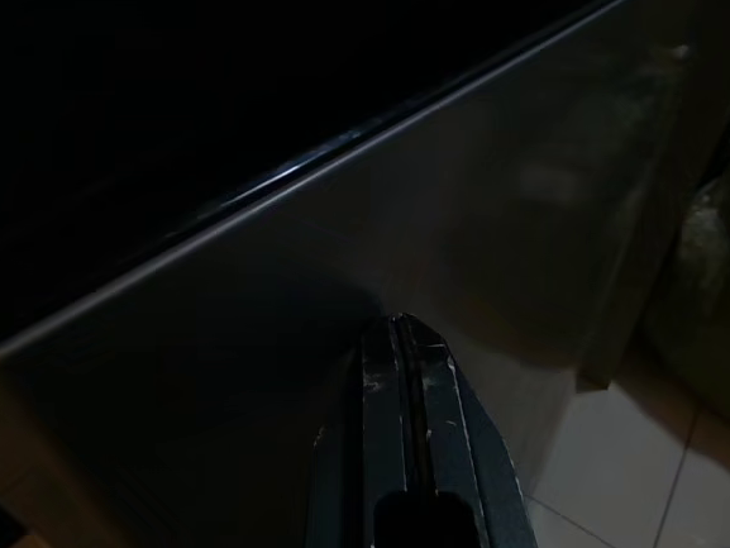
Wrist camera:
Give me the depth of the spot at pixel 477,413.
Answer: Its depth is about 0.078 m.
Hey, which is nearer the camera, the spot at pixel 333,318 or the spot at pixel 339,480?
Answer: Should be the spot at pixel 339,480.
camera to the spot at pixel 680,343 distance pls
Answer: Somewhere near 0.912 m.
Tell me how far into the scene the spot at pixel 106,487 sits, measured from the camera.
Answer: Around 0.078 m.
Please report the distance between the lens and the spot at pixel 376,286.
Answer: Somewhere near 0.110 m.
